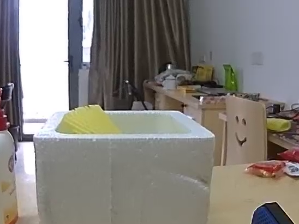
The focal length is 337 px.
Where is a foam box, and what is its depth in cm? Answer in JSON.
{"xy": [124, 194], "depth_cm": 32.1}
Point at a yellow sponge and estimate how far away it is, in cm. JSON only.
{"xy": [88, 122], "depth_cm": 42.1}
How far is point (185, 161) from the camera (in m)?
0.320
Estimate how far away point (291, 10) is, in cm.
174.3
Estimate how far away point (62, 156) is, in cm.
31.3
